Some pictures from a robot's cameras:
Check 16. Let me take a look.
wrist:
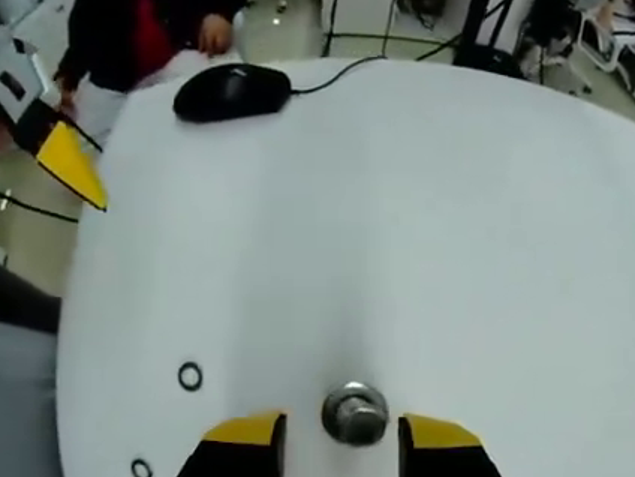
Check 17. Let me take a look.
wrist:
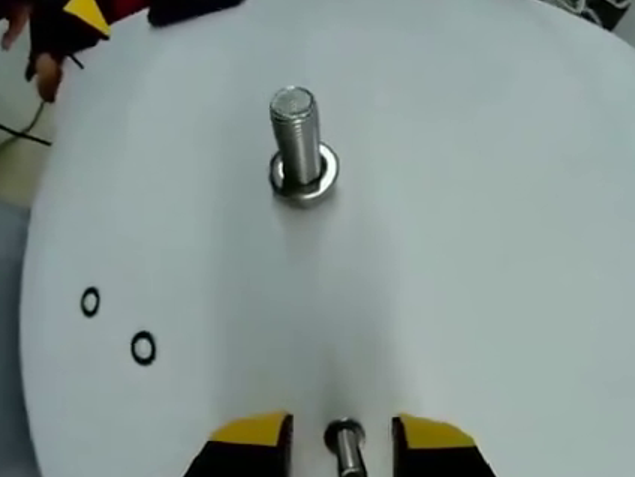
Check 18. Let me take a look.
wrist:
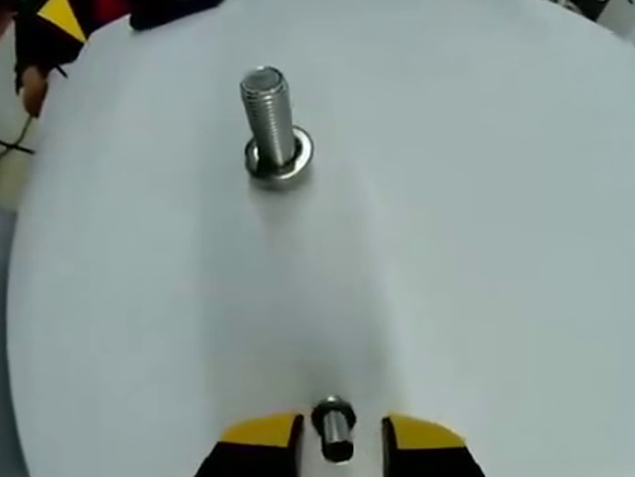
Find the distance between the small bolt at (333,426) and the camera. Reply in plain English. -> The camera sees the small bolt at (333,426) at a depth of 0.11 m.
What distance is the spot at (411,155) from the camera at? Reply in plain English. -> In camera coordinates, the spot at (411,155) has a depth of 0.18 m.
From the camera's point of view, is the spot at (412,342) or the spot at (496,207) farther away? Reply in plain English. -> Given the spot at (496,207) and the spot at (412,342), the farther one from the lens is the spot at (496,207).
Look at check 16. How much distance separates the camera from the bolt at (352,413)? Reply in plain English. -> Relative to the camera, the bolt at (352,413) sits at a depth of 0.11 m.
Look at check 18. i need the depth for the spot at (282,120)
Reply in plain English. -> Along the camera's viewing axis, the spot at (282,120) is 0.13 m out.
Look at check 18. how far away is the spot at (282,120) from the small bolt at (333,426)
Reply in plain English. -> From the small bolt at (333,426) to the spot at (282,120) it is 0.13 m.
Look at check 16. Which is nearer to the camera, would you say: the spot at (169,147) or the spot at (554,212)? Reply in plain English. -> Of the two, the spot at (169,147) and the spot at (554,212), the one nearest the camera is the spot at (554,212).
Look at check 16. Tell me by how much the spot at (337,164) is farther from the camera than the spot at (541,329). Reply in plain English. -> The distance from the camera to the spot at (337,164) exceeds that to the spot at (541,329) by 0.06 m.
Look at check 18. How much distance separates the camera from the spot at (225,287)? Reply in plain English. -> From where the picture was taken, the spot at (225,287) is about 0.16 m away.
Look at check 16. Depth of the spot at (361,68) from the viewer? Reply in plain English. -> From where the picture was taken, the spot at (361,68) is about 0.29 m away.
